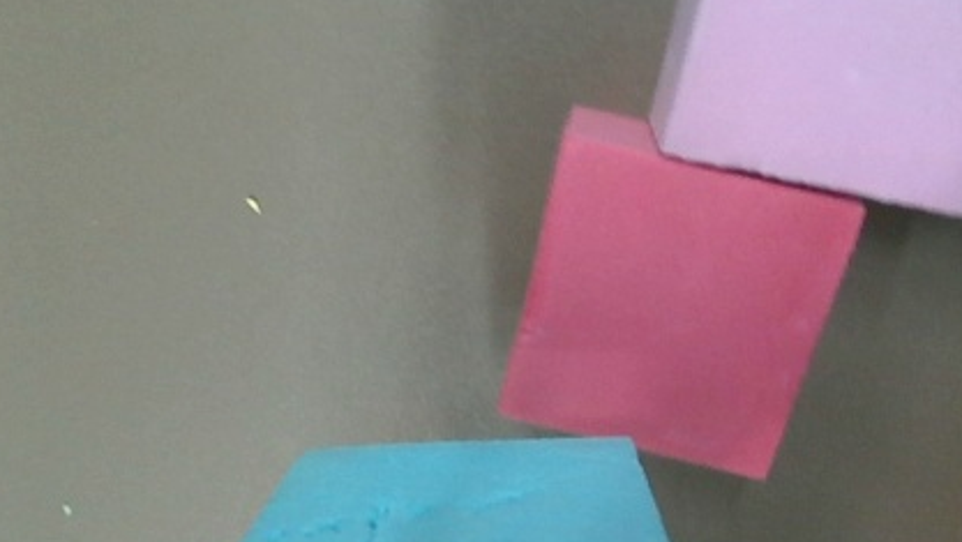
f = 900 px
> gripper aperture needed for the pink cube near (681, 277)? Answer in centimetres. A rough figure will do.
6 centimetres
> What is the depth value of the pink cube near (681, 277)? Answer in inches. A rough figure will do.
7 inches
